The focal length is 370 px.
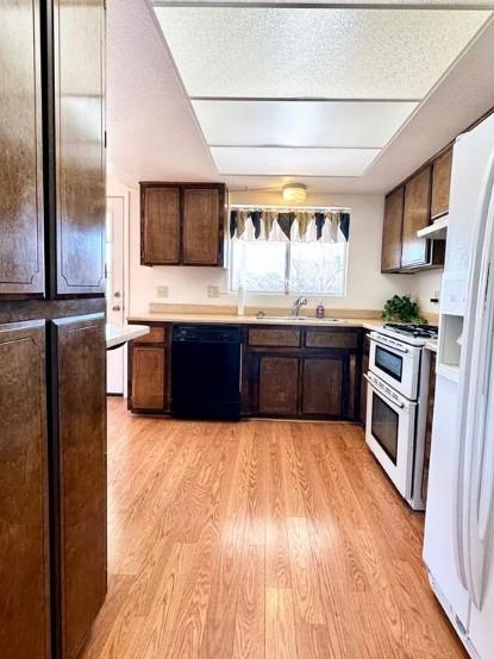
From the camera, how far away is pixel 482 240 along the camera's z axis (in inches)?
39.6

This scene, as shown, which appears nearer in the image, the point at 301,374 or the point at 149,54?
the point at 149,54

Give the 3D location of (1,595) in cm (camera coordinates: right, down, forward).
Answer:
(-49, 53, 78)

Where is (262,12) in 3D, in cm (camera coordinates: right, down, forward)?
(6, -118, 133)

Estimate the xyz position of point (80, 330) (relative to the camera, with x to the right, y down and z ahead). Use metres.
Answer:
(-0.46, 0.00, 1.05)

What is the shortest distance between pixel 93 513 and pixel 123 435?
5.88ft

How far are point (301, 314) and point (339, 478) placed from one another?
183 centimetres

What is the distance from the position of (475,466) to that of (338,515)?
1077 millimetres

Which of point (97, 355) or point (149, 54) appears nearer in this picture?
point (97, 355)

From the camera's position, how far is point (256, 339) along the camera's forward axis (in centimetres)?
326

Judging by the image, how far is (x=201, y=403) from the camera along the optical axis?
3.26 meters

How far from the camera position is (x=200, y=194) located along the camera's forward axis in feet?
11.1

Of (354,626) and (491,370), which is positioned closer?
(491,370)

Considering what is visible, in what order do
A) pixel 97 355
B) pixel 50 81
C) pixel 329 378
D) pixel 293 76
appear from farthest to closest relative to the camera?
pixel 329 378, pixel 293 76, pixel 97 355, pixel 50 81

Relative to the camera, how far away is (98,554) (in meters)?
1.25

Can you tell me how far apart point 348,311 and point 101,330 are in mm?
2999

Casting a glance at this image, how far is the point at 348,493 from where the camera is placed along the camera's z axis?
2151mm

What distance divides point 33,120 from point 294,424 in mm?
2905

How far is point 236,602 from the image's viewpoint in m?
1.39

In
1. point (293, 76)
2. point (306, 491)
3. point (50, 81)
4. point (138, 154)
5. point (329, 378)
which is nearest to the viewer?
point (50, 81)

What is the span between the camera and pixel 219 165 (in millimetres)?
2954

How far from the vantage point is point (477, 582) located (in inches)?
41.8

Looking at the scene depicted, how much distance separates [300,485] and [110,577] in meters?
1.11
